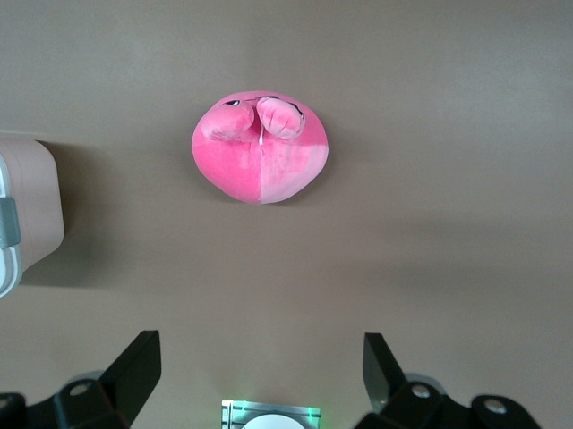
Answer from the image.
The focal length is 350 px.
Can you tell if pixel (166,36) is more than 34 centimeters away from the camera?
yep
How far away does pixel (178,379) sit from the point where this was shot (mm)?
About 671 millimeters.
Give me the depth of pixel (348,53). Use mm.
Its depth is about 514 millimeters.
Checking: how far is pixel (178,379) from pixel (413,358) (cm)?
~45.0 centimeters
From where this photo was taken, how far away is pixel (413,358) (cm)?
64.0 centimeters from the camera.
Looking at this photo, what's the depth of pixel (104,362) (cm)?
Approximately 66.7 centimeters.
